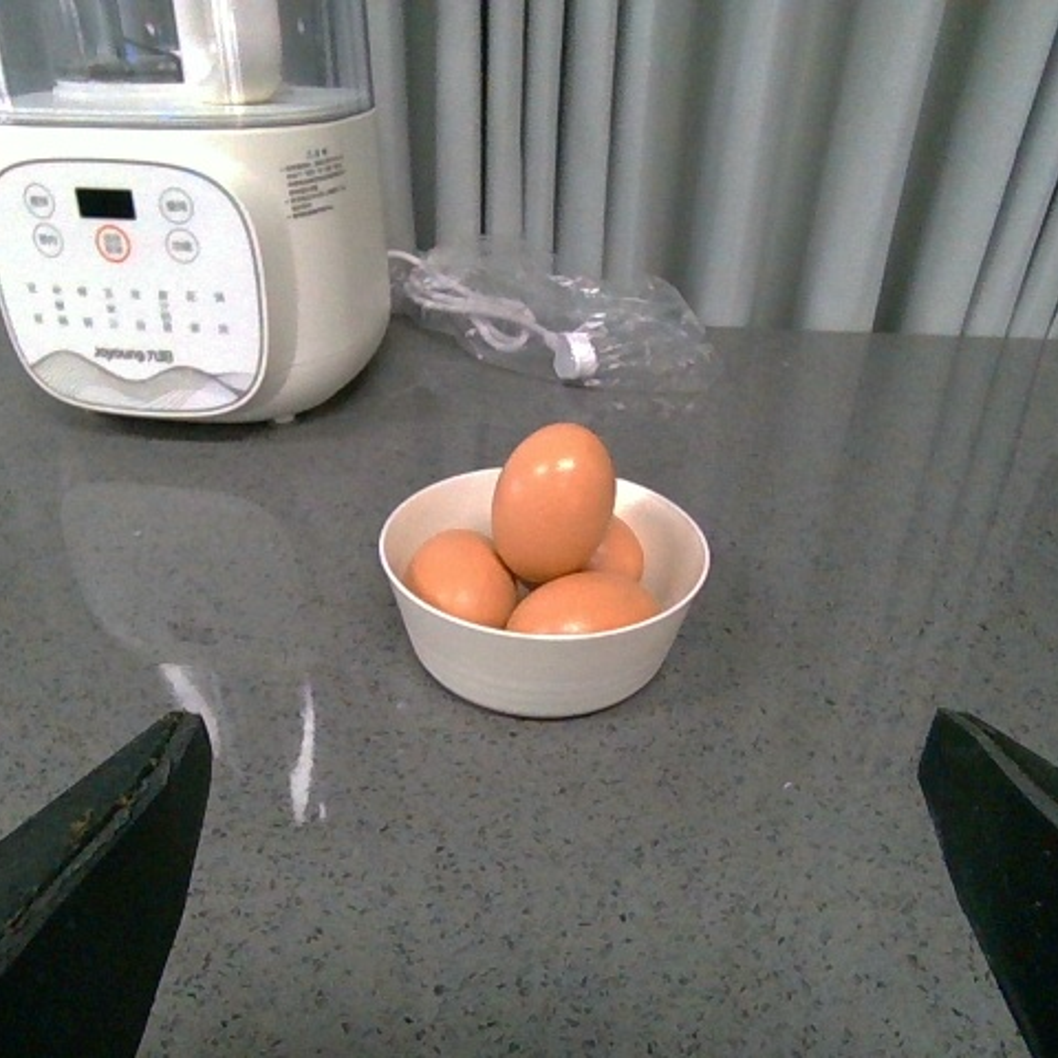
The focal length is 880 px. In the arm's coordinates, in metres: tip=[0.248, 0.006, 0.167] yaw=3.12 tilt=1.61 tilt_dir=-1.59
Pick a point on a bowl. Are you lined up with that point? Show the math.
Bowl: at (543, 664)
Going straight down, the gripper lands: below the picture
Error right in the picture ≈ 0.010 m
Error up in the picture ≈ 0.151 m
Picture right, in the arm's axes = (cos(yaw), sin(yaw)) = (cos(3.12), sin(3.12)) = (-1.000, 0.022)
Picture up, in the arm's axes = (-sin(yaw), cos(yaw)) = (-0.022, -1.000)
Move = error right · picture right + error up · picture up = 0.010 · (-1.000, 0.022) + 0.151 · (-0.022, -1.000) = (-0.013, -0.151) m
New position = tip + move = (0.248, 0.006) + (-0.013, -0.151) = (0.235, -0.145) m
Length of the move = √((-0.013)² + (-0.151)²) = 0.152 m
Lined up (within 0.02 m)? 0.152 ≥ 0.02, so no
